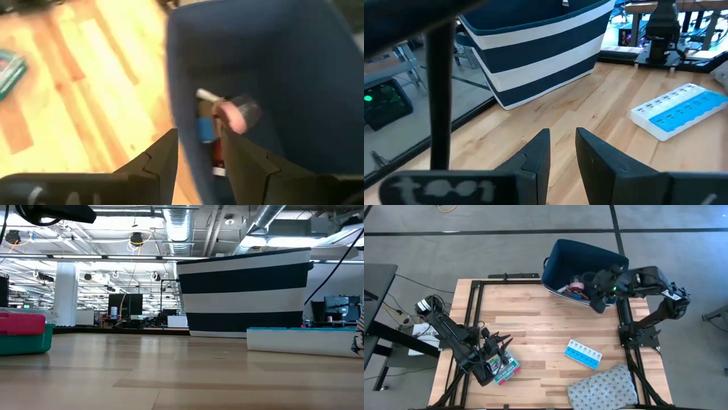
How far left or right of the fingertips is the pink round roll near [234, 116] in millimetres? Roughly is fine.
109 mm to the right, approximately.
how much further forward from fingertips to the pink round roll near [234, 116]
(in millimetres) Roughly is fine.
294 mm along the approach axis.
